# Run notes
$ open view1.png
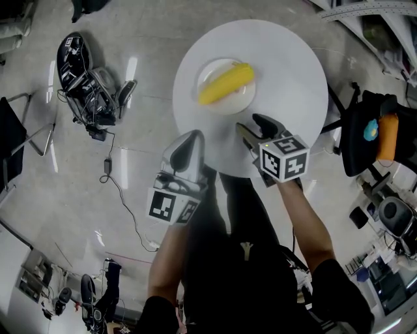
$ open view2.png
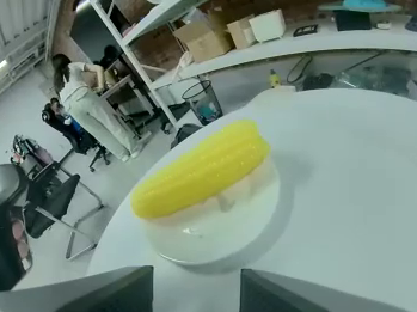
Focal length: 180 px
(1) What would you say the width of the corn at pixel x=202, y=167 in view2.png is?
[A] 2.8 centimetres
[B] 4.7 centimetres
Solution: [B]
